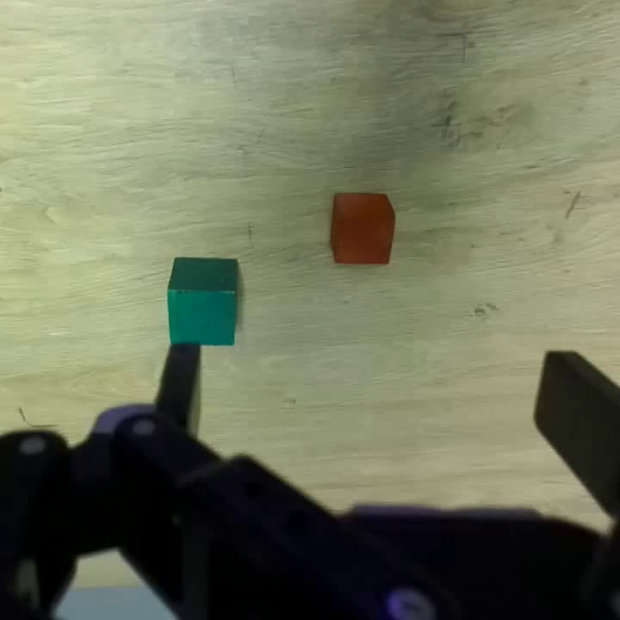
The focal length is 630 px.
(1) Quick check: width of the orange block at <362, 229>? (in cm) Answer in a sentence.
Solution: The real width of the orange block at <362, 229> is roughly 4.3 centimetres.
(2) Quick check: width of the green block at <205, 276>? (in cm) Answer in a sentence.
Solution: The real width of the green block at <205, 276> is roughly 5.1 centimetres.
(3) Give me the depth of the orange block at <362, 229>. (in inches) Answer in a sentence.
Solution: Measured from the camera, the orange block at <362, 229> is 17.5 inches away.
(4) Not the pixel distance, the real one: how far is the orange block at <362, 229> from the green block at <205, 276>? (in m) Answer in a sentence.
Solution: The real-world distance between the orange block at <362, 229> and the green block at <205, 276> is approximately 0.122 metres.
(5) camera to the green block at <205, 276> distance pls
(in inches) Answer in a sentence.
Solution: The distance from the camera to the green block at <205, 276> is 18.9 inches.
